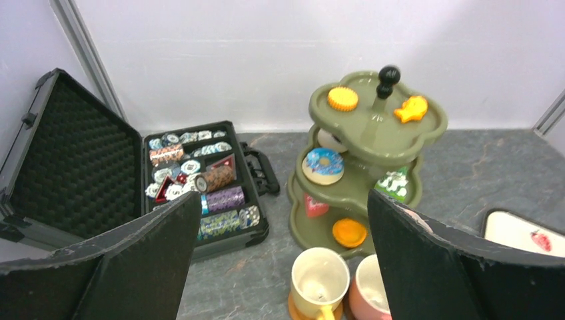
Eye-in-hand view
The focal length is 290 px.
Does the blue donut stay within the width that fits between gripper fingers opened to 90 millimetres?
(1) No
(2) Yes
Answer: 2
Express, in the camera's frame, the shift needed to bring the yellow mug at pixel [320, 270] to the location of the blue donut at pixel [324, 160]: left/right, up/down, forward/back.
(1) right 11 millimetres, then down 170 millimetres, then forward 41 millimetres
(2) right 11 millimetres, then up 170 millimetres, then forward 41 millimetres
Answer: 2
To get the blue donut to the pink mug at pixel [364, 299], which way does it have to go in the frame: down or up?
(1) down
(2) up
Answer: 1
